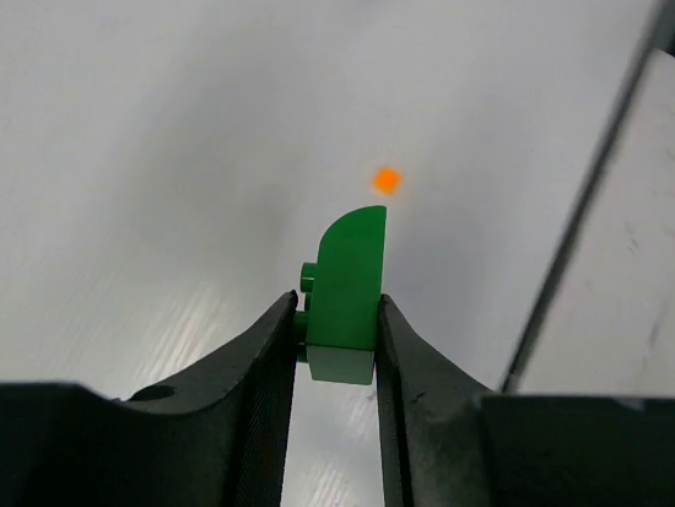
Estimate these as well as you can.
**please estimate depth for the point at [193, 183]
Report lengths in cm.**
It's 35.6 cm away.

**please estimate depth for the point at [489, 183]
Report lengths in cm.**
It's 37.8 cm away.

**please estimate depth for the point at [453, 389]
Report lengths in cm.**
It's 7.7 cm away.

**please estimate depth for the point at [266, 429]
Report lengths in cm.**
It's 9.3 cm away.

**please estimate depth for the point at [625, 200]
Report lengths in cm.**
It's 38.3 cm away.

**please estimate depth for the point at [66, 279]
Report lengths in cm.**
It's 34.0 cm away.

